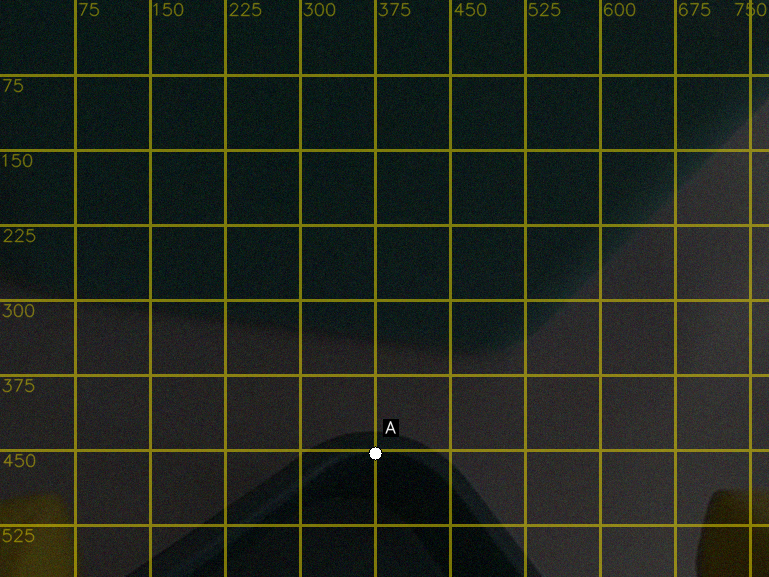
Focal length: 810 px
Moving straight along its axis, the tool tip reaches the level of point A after 5.5cm.
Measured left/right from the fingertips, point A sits 0.2cm left.
